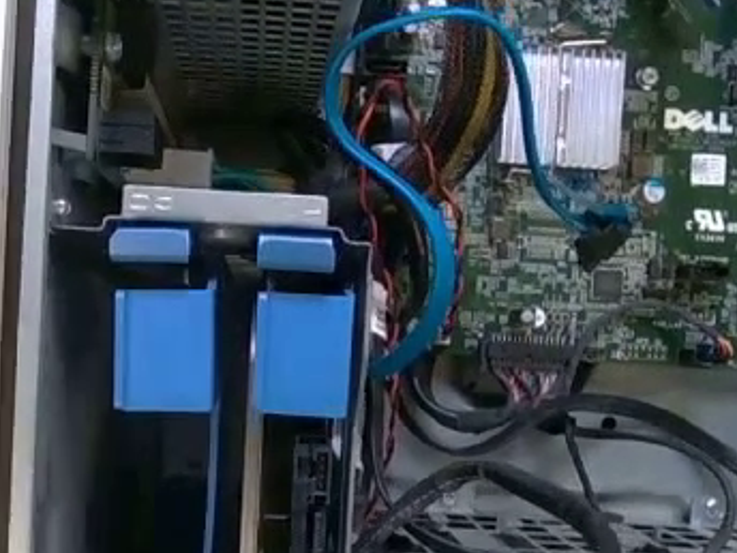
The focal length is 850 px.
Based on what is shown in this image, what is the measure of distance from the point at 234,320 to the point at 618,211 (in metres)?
0.19

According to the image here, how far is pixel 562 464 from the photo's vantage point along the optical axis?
13.31 inches

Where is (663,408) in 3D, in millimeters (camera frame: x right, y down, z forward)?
(116, 53, 350)

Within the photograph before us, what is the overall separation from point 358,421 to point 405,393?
13.5 centimetres

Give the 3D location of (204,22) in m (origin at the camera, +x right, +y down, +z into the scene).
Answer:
(-0.042, -0.065, 0.222)

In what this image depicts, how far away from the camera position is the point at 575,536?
29.5cm

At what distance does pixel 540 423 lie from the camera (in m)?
0.33

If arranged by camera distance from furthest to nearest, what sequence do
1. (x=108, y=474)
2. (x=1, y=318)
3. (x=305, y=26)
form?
(x=1, y=318) → (x=108, y=474) → (x=305, y=26)

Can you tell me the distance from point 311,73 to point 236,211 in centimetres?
9.4

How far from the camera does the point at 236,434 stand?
0.20 m

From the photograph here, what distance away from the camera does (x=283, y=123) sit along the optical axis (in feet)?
1.01

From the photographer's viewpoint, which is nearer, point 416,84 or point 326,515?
point 326,515

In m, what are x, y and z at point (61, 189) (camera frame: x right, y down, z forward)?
(-0.066, -0.019, 0.178)

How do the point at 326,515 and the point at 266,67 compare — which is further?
the point at 266,67

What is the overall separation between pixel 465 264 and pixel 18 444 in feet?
0.67

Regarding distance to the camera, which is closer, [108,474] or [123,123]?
[123,123]

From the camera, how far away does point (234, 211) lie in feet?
0.59

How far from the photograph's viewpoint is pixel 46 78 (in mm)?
163

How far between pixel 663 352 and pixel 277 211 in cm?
20.8

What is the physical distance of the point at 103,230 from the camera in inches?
7.02

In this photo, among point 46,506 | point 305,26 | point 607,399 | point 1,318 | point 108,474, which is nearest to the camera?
point 46,506

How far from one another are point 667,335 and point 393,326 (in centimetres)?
13.1

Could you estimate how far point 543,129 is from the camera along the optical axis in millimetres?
329
